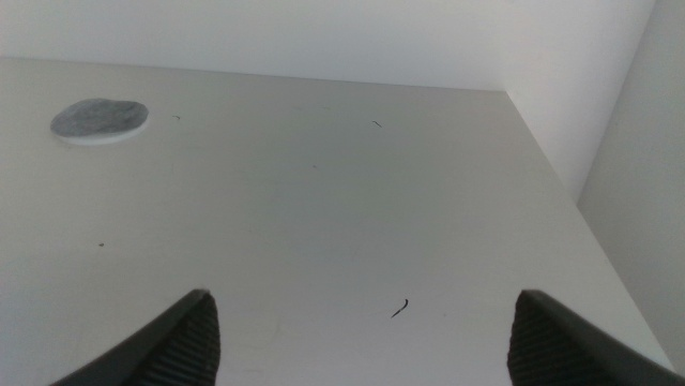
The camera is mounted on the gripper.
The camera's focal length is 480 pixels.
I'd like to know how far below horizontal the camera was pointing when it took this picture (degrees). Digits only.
34
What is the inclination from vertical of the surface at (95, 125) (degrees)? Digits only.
89
